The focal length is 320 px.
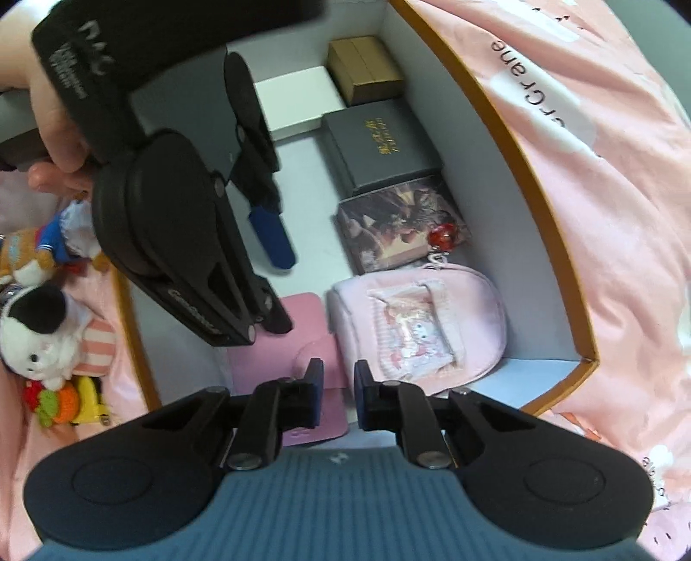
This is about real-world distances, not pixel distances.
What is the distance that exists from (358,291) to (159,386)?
0.13 m

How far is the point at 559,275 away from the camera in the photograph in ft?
0.45

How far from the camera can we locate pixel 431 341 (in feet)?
0.64

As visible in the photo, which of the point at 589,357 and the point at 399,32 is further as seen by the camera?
the point at 399,32

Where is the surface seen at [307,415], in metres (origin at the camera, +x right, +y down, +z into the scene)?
(-0.008, 0.035, 0.094)

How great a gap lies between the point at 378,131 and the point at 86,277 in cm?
26.3

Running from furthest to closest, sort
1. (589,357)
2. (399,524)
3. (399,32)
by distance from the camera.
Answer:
(399,32) → (589,357) → (399,524)

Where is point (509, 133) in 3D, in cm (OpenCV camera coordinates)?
(9.3, -8.8, 13.5)

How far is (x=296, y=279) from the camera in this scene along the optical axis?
21.9cm

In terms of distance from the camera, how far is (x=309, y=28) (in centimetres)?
18.8

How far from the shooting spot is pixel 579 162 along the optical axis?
211 millimetres

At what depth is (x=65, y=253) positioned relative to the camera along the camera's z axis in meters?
0.20

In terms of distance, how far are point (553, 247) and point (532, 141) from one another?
171 millimetres

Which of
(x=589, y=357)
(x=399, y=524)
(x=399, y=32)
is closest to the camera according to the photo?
(x=399, y=524)

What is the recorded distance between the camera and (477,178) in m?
0.18

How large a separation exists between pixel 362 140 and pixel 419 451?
0.713ft

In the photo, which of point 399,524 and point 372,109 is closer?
point 399,524

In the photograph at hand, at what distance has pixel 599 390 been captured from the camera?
0.19 meters

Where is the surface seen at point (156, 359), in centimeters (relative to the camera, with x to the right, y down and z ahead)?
(-8.8, 2.9, 14.2)

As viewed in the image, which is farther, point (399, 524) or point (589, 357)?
point (589, 357)

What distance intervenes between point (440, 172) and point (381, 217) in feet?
0.21

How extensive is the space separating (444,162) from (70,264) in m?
0.32

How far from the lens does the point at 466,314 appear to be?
197 millimetres
